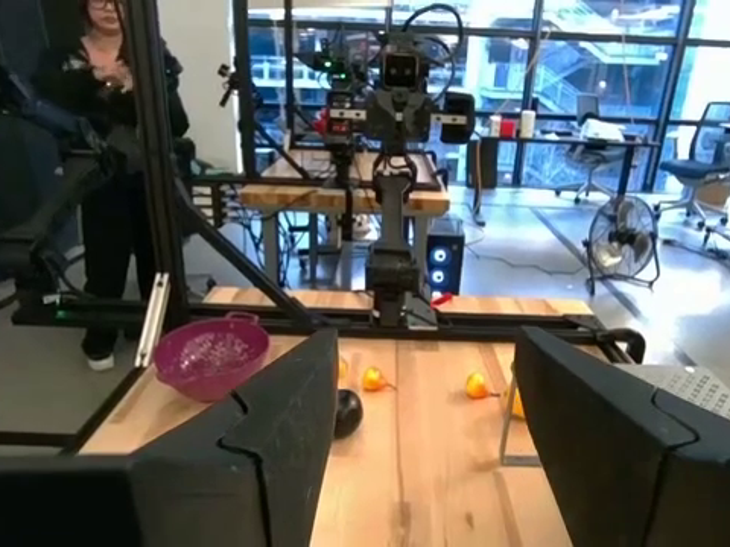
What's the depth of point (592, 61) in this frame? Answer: The depth is 4402 millimeters.
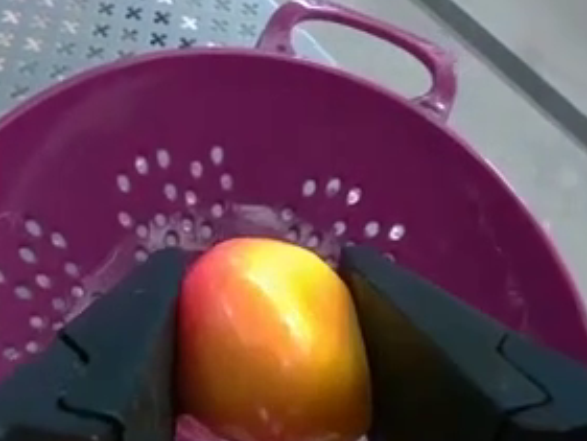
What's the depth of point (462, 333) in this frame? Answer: The depth is 78 millimeters.
